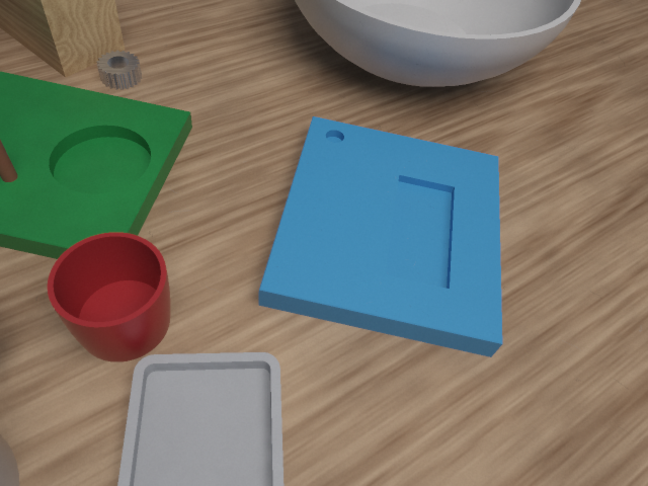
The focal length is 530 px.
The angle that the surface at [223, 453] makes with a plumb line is 90°.
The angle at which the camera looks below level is 53°.
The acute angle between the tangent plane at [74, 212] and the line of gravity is 90°.
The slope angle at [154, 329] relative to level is 86°.
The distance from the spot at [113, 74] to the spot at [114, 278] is 6 in.
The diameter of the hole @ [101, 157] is 2 in.
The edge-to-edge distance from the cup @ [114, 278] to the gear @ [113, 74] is 6 in.
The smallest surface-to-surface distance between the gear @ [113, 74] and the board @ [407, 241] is 5 in.
